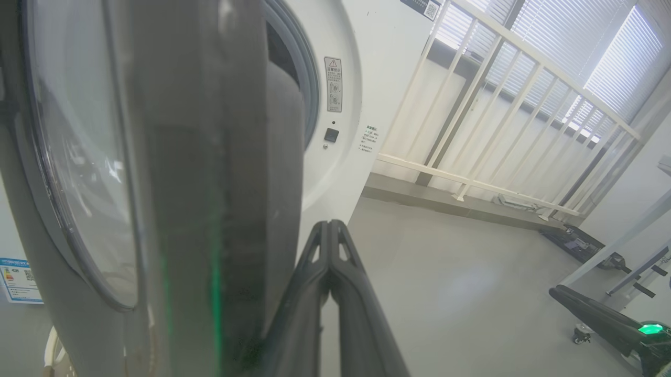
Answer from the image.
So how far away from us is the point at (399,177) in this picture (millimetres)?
Looks like 1693 mm.
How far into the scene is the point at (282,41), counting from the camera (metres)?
0.36 m from the camera.
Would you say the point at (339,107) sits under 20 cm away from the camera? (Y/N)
N
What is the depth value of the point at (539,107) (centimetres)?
Estimated at 145 cm.
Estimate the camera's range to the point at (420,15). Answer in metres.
Depth: 0.37 m.
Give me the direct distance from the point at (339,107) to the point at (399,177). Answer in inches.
Around 53 in, point to point.
